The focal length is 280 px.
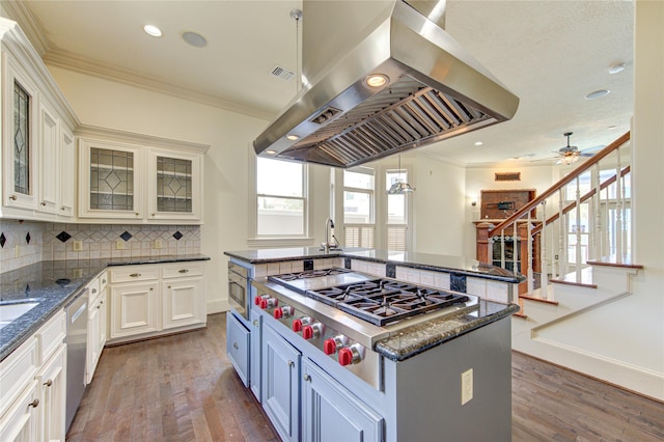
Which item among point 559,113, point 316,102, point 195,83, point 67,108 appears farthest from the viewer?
point 559,113

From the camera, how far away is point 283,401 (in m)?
1.53

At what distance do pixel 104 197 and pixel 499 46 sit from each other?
14.6 feet

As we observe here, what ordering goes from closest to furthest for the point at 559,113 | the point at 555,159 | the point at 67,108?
the point at 67,108 < the point at 559,113 < the point at 555,159

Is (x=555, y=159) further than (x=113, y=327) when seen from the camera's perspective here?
Yes

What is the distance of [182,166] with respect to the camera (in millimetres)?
3408

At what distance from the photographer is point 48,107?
208cm

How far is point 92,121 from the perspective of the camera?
3.17 m

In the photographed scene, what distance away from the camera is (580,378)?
232 centimetres

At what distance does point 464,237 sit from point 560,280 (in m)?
5.30

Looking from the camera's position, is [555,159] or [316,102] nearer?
[316,102]

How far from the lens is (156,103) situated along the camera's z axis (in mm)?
3537

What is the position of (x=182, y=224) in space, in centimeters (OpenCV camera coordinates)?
(-187, 5, 346)

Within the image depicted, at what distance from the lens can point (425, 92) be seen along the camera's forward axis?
1126 millimetres

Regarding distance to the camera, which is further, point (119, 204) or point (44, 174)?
point (119, 204)

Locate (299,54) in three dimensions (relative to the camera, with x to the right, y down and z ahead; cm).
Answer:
(-35, -177, 295)

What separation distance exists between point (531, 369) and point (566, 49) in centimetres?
321

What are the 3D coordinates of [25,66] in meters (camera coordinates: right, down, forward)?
(-1.87, -0.94, 1.69)

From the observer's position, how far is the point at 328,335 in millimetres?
1127

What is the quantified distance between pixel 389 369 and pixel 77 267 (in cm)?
293

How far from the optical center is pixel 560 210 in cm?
277

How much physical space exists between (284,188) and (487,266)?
3.51 m

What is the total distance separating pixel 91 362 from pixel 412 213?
572 centimetres
